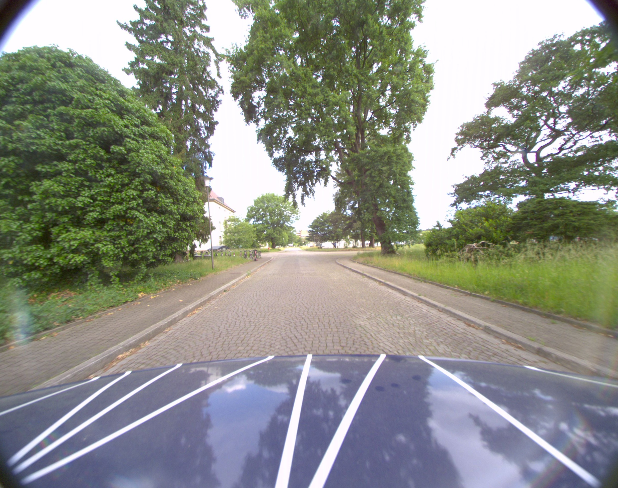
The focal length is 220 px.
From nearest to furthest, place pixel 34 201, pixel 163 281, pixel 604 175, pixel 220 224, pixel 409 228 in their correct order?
1. pixel 34 201
2. pixel 163 281
3. pixel 604 175
4. pixel 409 228
5. pixel 220 224

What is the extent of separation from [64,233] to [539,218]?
18102 millimetres

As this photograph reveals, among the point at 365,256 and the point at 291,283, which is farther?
the point at 365,256

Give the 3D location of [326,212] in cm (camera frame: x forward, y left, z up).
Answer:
(6371, -479, 1005)

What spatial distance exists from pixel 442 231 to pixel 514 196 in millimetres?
4858

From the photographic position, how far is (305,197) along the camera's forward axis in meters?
29.5

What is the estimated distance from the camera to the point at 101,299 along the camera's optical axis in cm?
581

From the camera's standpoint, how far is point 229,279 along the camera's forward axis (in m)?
10.9

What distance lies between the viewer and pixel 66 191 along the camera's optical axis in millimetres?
5200

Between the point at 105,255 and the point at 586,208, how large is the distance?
18052 millimetres

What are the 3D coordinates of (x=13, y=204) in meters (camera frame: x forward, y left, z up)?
(5.06, 6.92, 0.98)

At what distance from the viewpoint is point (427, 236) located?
50.5ft

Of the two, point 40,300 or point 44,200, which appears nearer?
point 44,200

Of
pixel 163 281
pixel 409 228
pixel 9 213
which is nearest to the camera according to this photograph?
pixel 9 213

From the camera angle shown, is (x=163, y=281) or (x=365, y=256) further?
(x=365, y=256)

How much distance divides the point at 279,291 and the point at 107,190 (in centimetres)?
563

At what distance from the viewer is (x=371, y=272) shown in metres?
11.7

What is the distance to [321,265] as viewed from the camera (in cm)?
1771

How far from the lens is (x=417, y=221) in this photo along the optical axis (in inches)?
908

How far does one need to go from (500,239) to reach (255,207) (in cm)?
5774

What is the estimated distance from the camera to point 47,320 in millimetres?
4138

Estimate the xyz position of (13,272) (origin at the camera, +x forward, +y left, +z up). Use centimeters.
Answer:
(511, 699, -62)

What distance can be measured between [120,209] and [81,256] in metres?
1.46
